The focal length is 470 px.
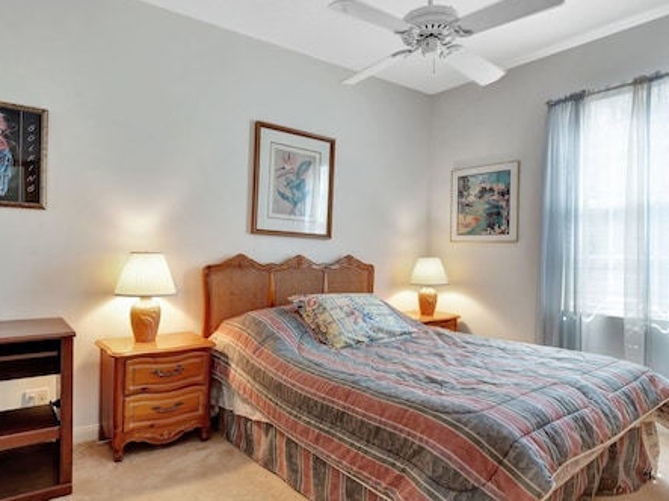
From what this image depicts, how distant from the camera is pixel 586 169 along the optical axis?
3.54 metres

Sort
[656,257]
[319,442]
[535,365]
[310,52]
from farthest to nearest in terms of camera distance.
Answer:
[310,52] → [656,257] → [535,365] → [319,442]

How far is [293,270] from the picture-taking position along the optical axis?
3651 millimetres

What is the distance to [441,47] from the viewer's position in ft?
7.86

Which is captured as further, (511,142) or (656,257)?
(511,142)

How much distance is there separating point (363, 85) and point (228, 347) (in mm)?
2589

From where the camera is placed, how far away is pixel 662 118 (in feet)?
10.4

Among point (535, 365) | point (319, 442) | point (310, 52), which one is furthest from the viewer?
point (310, 52)

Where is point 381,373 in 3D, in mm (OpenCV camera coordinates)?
(224, 600, 2257)

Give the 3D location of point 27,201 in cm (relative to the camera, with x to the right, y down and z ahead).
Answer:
(-173, -27, 258)

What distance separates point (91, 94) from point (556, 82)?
3354 mm

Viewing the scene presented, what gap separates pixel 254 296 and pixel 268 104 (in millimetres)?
1452

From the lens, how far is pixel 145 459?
8.35 feet

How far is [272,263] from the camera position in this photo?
359cm

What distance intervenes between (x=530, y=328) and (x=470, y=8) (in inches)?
96.3

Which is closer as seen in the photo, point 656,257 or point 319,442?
point 319,442

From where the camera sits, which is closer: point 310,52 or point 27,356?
point 27,356

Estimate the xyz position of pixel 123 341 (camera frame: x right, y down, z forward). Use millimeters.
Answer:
(-1283, 554, 2758)

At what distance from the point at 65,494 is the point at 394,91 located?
3.95 metres

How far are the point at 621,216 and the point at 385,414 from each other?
2.51 m

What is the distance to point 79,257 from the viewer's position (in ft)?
9.02

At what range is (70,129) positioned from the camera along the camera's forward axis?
2.73m

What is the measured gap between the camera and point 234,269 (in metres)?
3.33
